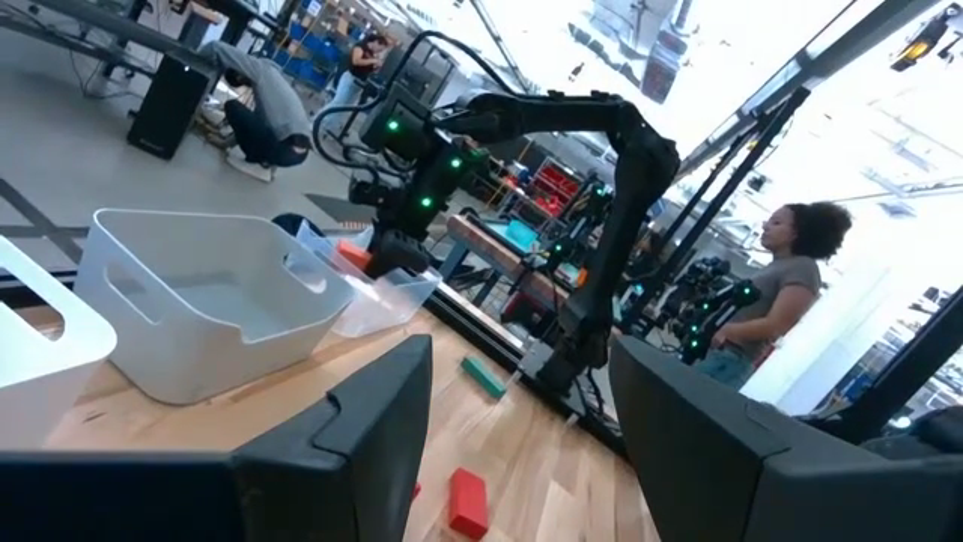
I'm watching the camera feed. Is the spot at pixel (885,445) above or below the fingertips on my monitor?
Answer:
Below.
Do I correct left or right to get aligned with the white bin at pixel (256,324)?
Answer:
Left.
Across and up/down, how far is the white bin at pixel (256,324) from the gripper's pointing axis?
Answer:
Left 0.236 m, down 0.153 m.
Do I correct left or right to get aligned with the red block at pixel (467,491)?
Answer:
Left.
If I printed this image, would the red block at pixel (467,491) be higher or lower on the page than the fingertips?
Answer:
Lower.
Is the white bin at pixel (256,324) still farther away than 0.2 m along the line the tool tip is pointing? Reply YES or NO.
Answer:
YES.
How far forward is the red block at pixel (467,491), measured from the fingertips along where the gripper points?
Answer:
0.243 m.
